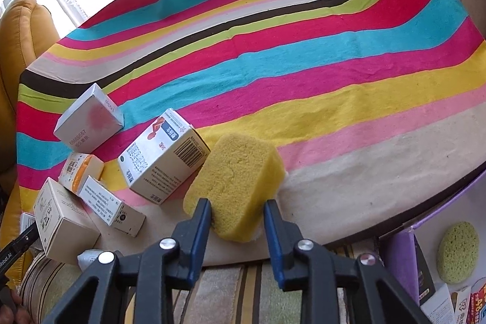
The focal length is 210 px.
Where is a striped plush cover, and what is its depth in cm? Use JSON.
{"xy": [242, 313], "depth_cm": 9.3}
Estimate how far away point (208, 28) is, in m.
0.347
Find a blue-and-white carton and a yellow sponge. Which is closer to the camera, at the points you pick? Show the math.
Blue-and-white carton: pixel (163, 160), depth ≈ 14.8 cm
Yellow sponge: pixel (238, 179), depth ≈ 11.8 cm
Depths: 11.8 < 14.8
Closer: yellow sponge
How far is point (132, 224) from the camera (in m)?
0.153
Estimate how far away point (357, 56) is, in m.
0.198
